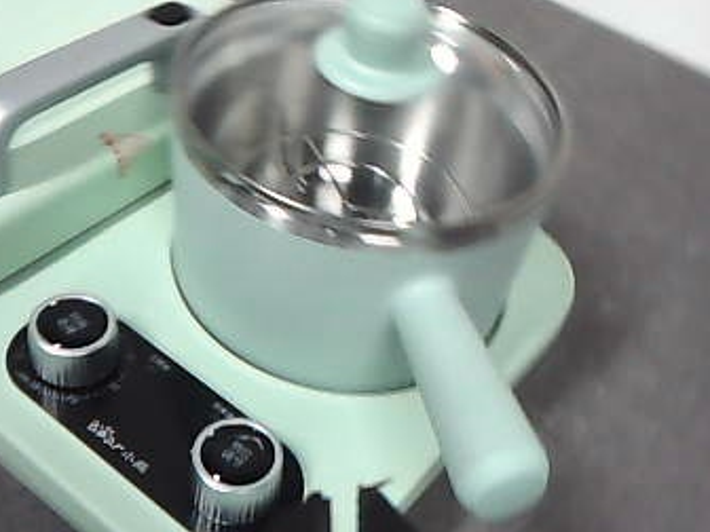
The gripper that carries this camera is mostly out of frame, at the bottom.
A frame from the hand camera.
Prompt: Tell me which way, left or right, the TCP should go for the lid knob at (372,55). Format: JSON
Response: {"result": "right"}

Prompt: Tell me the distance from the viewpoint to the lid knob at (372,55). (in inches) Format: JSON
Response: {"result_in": 13.5}

